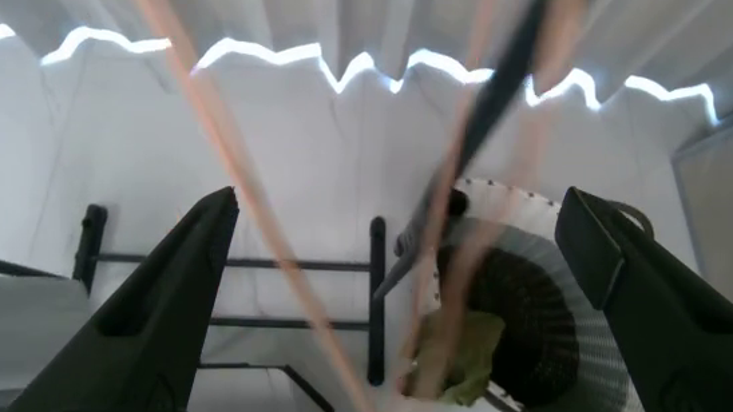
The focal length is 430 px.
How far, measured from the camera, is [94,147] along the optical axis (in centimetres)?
114.7

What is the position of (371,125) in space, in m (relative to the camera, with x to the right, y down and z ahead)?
(0.012, -0.227, 1.216)

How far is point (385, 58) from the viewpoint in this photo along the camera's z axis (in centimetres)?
118.7

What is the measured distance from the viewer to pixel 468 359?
0.540 m

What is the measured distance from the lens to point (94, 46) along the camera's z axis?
4.025 feet

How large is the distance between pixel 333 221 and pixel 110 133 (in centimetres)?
65.7

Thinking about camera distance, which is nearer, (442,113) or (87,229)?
(87,229)

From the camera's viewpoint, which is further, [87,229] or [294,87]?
[294,87]

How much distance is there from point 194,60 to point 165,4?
0.192 metres

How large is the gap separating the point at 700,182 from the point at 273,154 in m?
1.183

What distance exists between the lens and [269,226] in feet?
3.661

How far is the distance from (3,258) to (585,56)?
62.61 inches

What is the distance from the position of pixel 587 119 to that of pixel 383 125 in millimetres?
614

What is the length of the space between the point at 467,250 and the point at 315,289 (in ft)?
1.285

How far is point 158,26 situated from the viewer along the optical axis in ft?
3.785

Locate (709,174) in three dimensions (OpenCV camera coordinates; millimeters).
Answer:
(935, -86, 1158)

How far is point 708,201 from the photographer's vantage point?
1151 mm

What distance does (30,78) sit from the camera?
3.896ft

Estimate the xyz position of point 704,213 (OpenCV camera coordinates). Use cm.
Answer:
(92.1, 2.0, 115.8)

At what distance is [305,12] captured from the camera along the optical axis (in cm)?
111.3
